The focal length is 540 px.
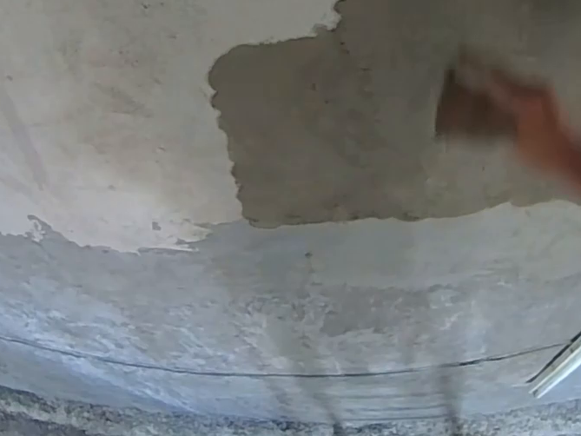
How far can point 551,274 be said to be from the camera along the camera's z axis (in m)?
1.069

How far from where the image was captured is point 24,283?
1.256 metres

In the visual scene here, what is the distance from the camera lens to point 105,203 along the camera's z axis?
0.885m

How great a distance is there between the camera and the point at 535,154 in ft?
1.410

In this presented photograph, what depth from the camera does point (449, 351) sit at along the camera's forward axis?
1.475 m

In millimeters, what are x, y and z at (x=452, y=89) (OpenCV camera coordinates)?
(151, -118, 473)

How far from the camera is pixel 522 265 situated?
40.12 inches

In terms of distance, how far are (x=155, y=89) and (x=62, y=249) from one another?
0.560 meters

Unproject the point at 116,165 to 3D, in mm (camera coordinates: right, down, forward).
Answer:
(-265, -71, 783)

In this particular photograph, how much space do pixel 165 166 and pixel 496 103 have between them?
499 millimetres

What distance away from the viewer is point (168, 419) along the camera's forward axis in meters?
2.615

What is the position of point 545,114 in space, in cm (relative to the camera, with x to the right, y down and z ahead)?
(22.0, -8.4, 42.0)

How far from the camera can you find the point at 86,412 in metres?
2.617

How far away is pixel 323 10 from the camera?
0.531 m

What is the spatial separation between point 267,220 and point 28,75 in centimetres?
44.9
